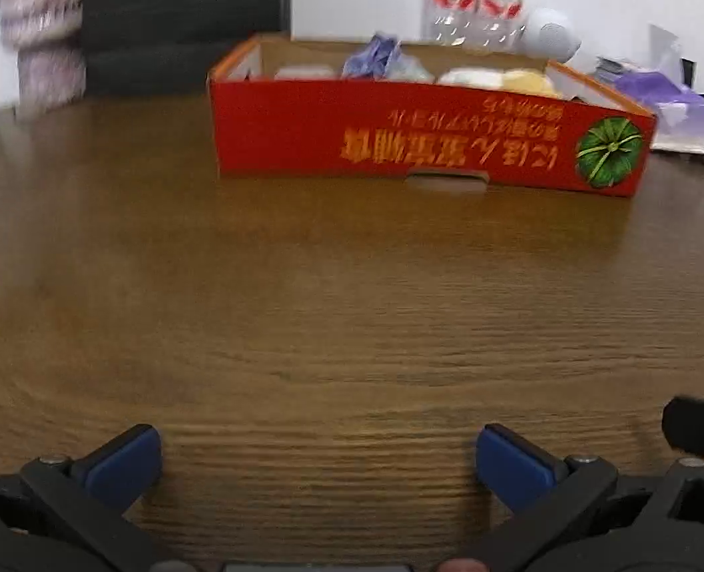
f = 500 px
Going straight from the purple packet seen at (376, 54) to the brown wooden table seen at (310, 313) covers 10.4 inches.
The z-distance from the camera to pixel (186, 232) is 10.6 inches.
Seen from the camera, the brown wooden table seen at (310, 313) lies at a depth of 8.4 inches.
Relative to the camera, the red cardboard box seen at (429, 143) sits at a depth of 12.6 inches.
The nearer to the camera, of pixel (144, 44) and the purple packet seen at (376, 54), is the purple packet seen at (376, 54).
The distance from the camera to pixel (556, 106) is 11.9 inches.
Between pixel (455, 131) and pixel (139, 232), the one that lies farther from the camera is pixel (455, 131).
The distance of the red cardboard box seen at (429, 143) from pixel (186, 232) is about 6.6 inches.
